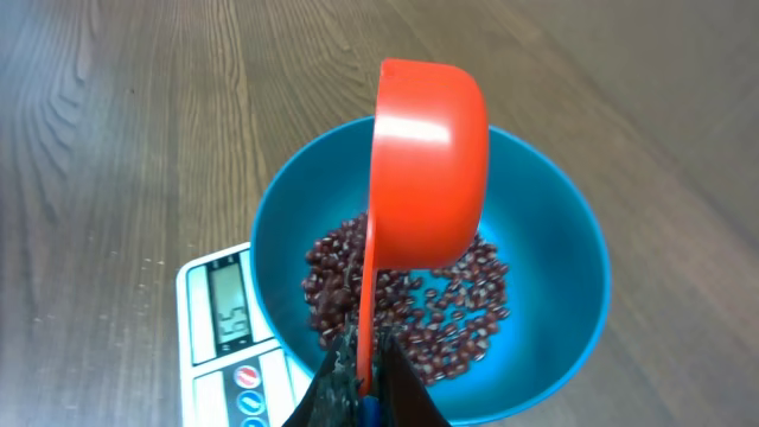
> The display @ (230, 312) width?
I'd put it at 0.8 inches.
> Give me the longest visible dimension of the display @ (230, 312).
Approximately 1.9 inches.
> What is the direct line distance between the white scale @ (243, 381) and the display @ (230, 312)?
Around 1.8 inches, point to point.
